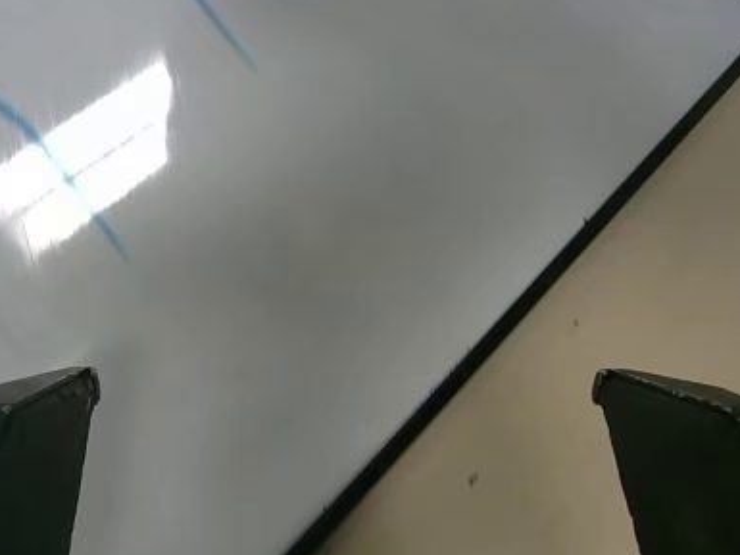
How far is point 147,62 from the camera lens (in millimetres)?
142

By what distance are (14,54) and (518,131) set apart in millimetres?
111

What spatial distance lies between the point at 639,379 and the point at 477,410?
0.069m

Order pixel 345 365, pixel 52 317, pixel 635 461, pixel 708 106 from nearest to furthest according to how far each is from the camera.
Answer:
pixel 635 461, pixel 52 317, pixel 345 365, pixel 708 106

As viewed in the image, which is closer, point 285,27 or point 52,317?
point 52,317

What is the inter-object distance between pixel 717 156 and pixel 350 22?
112 mm

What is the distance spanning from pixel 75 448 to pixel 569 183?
0.137 m

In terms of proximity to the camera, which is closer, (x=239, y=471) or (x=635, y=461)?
(x=635, y=461)

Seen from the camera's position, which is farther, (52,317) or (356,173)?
(356,173)

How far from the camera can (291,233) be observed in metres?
0.151

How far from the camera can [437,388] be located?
0.531ft

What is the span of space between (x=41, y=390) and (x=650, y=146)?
171 millimetres

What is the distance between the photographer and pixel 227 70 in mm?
150

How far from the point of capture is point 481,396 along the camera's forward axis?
167mm

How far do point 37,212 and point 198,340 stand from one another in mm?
36

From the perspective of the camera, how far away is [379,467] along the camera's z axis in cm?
15.2

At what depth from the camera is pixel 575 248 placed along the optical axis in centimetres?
18.7

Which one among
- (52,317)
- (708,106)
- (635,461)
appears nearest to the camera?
(635,461)

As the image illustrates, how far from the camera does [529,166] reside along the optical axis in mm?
184

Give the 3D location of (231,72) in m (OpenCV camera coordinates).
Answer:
(-0.028, -0.041, 0.150)

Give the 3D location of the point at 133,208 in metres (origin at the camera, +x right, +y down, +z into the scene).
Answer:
(-0.043, -0.013, 0.136)

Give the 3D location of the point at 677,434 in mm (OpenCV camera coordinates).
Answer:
(35, 18, 88)

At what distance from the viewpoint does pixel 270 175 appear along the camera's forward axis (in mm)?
151
